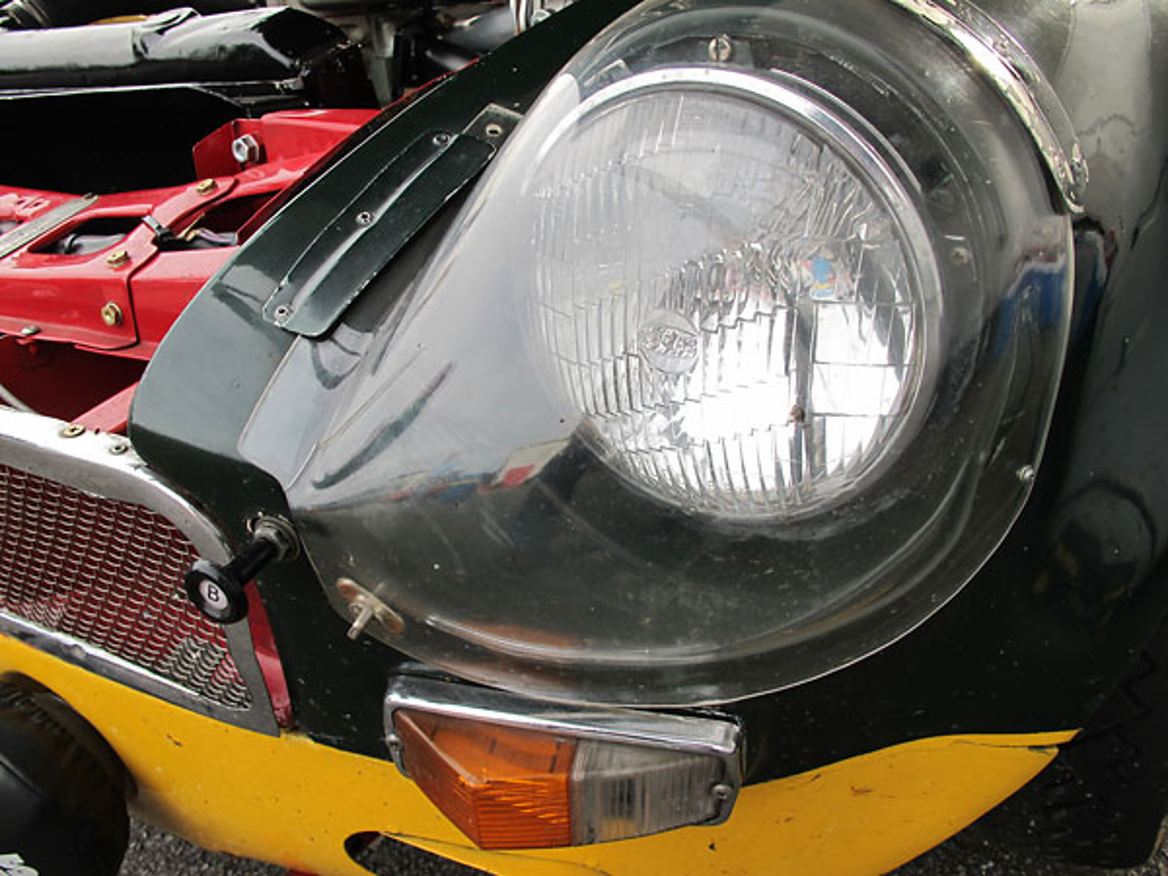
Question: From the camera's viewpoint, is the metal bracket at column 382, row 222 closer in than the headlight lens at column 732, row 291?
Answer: no

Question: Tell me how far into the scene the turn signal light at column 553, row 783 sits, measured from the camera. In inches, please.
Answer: approximately 23.5 in

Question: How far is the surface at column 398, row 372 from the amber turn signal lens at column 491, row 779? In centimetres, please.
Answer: approximately 16.7 cm

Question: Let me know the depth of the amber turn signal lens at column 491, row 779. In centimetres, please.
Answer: approximately 59.8 cm

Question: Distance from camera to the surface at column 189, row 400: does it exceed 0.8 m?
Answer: no

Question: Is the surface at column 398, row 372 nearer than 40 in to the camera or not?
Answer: yes

